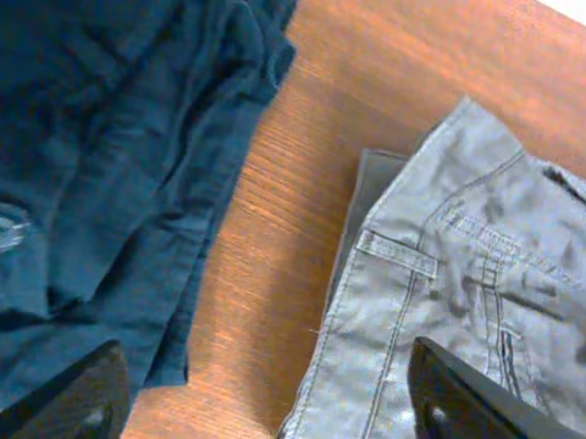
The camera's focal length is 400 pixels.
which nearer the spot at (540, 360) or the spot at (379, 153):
the spot at (540, 360)
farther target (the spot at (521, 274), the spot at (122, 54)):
the spot at (521, 274)
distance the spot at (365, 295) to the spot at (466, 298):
2 inches
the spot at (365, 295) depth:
8 inches
